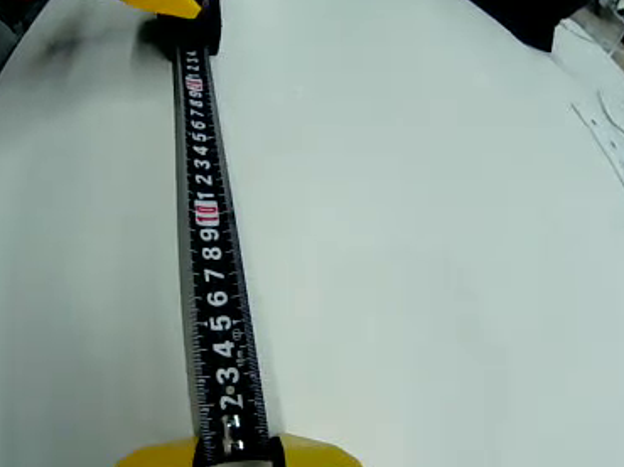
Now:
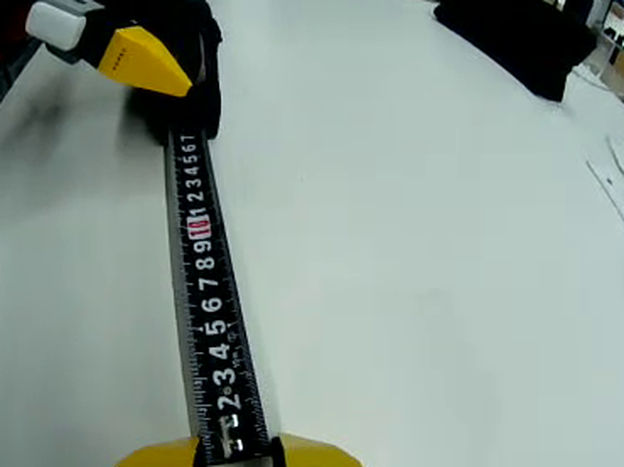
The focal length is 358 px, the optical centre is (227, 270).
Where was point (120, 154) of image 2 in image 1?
[134, 71]
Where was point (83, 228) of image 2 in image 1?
[102, 125]
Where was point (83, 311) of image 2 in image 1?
[101, 185]
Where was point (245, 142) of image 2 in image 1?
[244, 60]
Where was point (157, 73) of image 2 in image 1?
[172, 0]
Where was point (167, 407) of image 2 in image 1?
[173, 254]
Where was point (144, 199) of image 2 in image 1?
[156, 102]
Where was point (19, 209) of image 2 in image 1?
[43, 118]
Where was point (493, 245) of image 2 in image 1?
[469, 148]
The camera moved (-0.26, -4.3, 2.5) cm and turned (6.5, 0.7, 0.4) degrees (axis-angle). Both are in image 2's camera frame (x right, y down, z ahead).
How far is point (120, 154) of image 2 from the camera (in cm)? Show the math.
In image 1: (134, 71)
Lens distortion: too large to triangulate
Estimated depth ≈ 21.0 cm
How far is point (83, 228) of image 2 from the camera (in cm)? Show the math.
In image 1: (102, 125)
Lens distortion: too large to triangulate
Estimated depth ≈ 18.0 cm
